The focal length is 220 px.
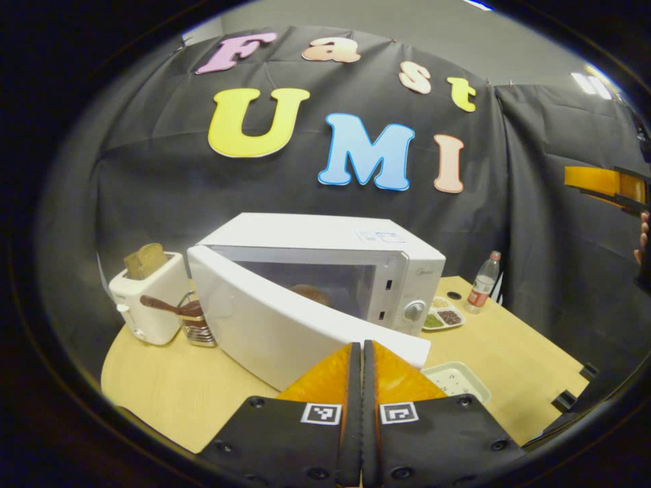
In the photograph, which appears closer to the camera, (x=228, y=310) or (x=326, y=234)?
(x=228, y=310)

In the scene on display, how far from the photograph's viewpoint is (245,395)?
28.7 centimetres

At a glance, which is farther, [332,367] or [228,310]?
[228,310]

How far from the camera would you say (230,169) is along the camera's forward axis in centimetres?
62.2

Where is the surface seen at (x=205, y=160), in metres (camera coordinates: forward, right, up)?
(0.587, -0.406, 0.303)

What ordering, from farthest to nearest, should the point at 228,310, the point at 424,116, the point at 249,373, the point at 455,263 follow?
1. the point at 455,263
2. the point at 424,116
3. the point at 249,373
4. the point at 228,310

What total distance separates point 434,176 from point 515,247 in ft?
1.767

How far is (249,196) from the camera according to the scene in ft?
2.178

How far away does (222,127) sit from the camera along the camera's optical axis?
1.871 ft

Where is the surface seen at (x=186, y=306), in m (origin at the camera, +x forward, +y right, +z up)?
(0.380, -0.306, -0.145)

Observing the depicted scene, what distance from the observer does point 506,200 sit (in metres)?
0.773

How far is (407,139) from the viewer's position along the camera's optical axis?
72.3 cm

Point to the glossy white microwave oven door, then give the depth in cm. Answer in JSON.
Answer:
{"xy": [280, 325], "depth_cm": 18.5}

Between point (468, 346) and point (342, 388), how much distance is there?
527 millimetres

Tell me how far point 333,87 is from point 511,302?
132.8cm

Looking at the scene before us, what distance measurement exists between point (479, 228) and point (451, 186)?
27.9 cm

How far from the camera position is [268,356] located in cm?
23.3

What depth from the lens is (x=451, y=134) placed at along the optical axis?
75.5 cm
